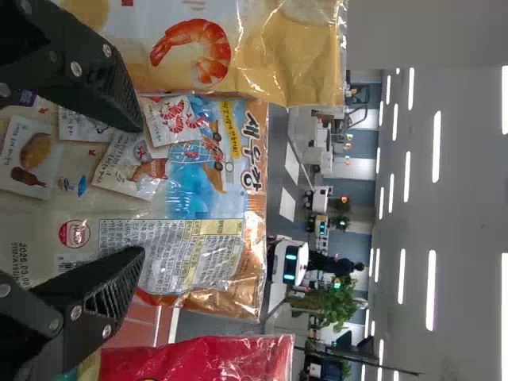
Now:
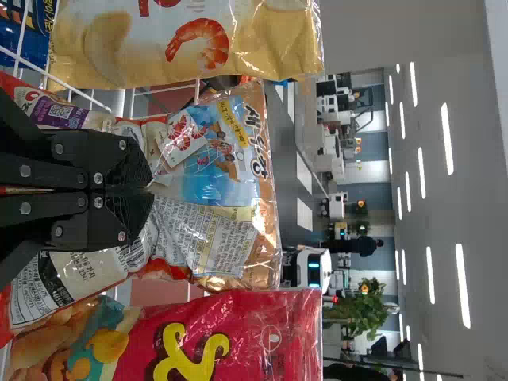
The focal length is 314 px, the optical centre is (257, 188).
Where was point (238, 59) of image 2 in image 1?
[240, 76]
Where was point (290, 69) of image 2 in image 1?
[302, 96]
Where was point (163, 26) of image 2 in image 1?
[151, 22]
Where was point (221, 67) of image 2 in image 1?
[217, 82]
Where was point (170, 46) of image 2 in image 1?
[156, 48]
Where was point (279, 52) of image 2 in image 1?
[292, 73]
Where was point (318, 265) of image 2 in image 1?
[295, 257]
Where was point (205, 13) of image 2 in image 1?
[205, 13]
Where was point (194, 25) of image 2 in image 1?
[189, 26]
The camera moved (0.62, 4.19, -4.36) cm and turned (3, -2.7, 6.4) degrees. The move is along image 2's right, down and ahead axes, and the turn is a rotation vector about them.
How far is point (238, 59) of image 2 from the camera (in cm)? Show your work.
Match in image 1: (240, 76)
Lens distortion: small
Corrected for the turn = (240, 76) rotated by (-3, 2.7, -6.4) degrees = (244, 96)
Disparity in y = 96 - 59 = 37 px
Pixels from centre = 96 - 188 = -92 px
Depth = (focal length × move down - pixels from centre × move ahead) / disparity = (314 × 4.19 - (-92) × (-4.36)) / 37 = (1315.66 - 401.12) / 37 = 914.54 / 37 = 24.7 cm
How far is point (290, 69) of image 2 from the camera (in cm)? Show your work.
Match in image 1: (302, 96)
Lens distortion: small
Corrected for the turn = (302, 96) rotated by (-3, 2.7, -6.4) degrees = (307, 108)
Disparity in y = 108 - 69 = 39 px
Pixels from centre = 108 - 188 = -80 px
Depth = (focal length × move down - pixels from centre × move ahead) / disparity = (314 × 4.19 - (-80) × (-4.36)) / 39 = (1315.66 - 348.8) / 39 = 966.86 / 39 = 24.8 cm
